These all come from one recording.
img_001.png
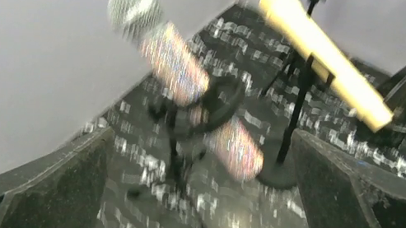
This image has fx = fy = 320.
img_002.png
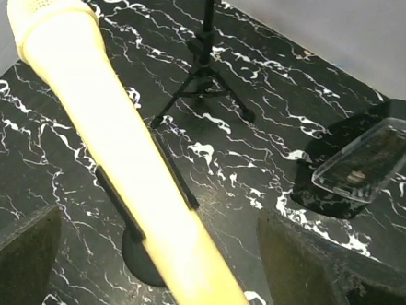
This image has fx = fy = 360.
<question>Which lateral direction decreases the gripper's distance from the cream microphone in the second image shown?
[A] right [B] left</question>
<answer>[B] left</answer>
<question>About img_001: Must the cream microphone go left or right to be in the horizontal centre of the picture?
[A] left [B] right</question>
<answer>[A] left</answer>
